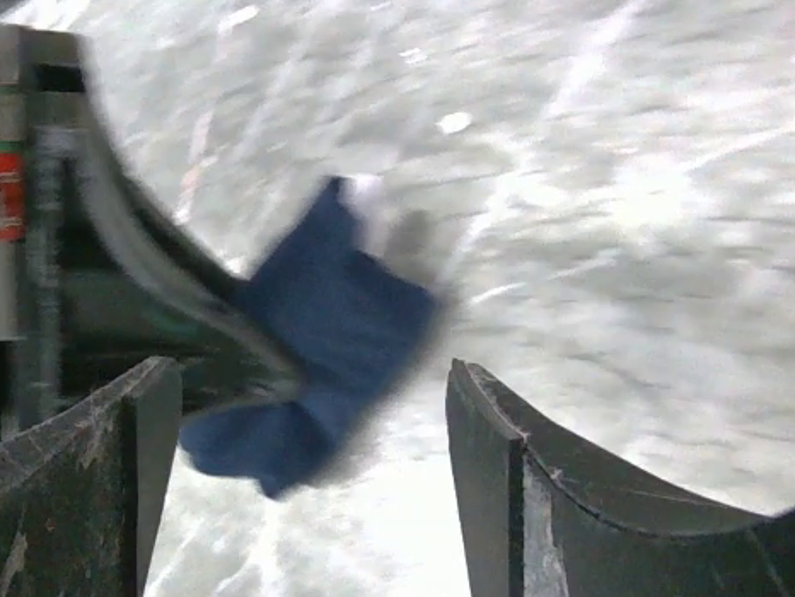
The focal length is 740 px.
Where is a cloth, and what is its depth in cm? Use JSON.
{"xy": [342, 311], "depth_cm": 22.4}
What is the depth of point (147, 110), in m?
0.330
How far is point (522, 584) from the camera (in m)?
0.086
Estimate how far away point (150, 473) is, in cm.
12.8
